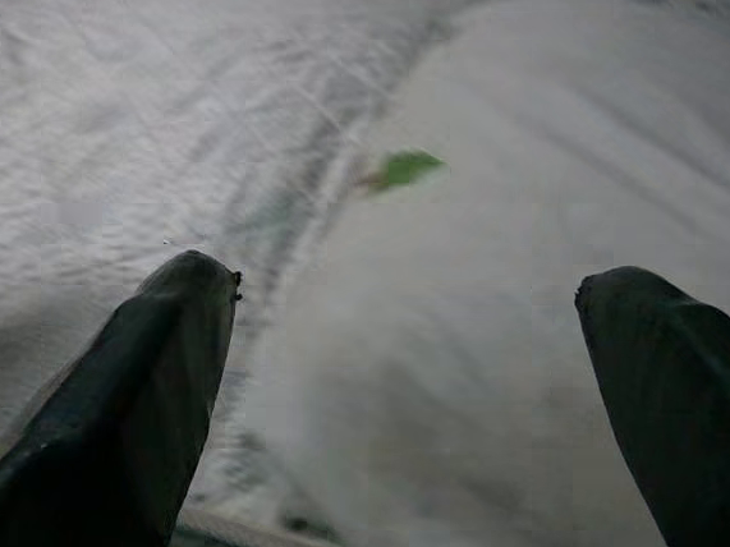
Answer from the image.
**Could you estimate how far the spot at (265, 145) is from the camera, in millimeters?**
About 546 mm.

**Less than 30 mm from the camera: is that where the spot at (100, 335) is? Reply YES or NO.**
NO.

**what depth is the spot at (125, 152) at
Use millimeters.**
About 513 mm.

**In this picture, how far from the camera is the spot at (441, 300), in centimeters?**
About 22.4 cm.

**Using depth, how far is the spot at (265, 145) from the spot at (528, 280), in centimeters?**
About 39.8 cm.

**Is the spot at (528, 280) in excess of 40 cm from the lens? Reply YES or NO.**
NO.

